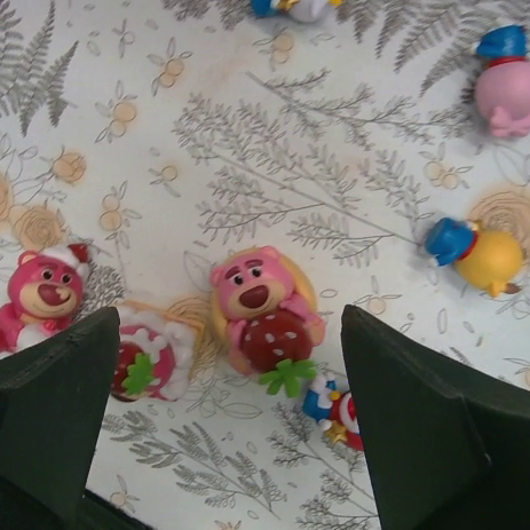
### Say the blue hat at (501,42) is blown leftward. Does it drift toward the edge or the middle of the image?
the middle

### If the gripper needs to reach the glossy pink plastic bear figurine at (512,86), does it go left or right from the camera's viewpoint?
right

